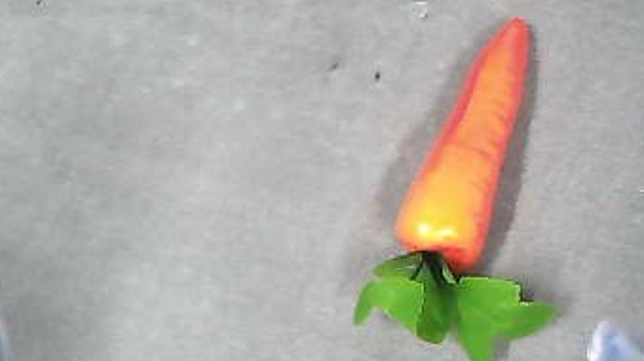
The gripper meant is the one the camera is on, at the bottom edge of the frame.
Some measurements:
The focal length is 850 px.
Input: Check the distance from my fingertips to the orange carrot.
(A) 9.5 inches
(B) 15.2 inches
(C) 5.9 inches
(D) 3.7 inches
Output: (A) 9.5 inches
